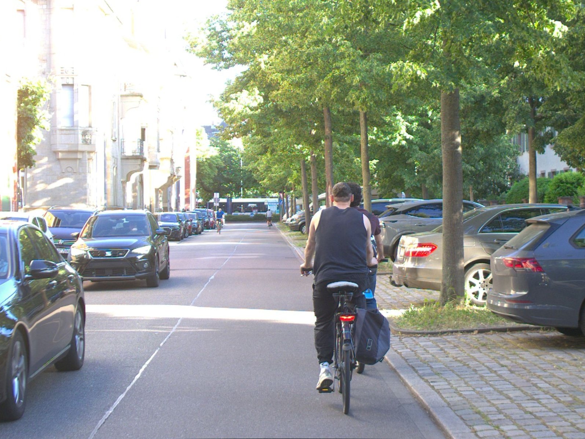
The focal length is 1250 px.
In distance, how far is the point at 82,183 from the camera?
58.9 metres

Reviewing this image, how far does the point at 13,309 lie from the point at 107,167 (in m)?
52.4

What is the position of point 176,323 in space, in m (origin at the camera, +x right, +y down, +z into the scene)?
(-1.56, 1.39, 16.91)

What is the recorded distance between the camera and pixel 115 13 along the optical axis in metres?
65.0

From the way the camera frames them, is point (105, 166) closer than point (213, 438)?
No

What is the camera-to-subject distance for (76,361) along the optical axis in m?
11.9

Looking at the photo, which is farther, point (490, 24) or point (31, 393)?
point (490, 24)

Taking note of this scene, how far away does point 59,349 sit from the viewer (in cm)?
1036

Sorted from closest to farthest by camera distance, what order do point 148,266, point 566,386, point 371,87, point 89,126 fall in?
point 566,386 < point 148,266 < point 371,87 < point 89,126

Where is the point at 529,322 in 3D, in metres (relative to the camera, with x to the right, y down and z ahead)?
(2.43, 1.05, 12.84)

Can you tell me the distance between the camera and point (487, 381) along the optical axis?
10.8 meters

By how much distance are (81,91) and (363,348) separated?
51.3 metres

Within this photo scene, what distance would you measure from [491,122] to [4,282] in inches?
1150

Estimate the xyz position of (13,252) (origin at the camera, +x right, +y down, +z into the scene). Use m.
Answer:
(-2.43, 0.29, 10.90)

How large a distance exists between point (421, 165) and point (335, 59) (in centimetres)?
3540

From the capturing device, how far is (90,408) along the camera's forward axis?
32.0ft

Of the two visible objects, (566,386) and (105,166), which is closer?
(566,386)

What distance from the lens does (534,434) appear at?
8.35m

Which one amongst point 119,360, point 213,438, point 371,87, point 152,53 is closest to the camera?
point 213,438

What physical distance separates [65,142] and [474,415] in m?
51.3

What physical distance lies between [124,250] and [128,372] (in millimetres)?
12674

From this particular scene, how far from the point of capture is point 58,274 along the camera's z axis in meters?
10.1

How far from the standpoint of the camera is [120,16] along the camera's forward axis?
215ft
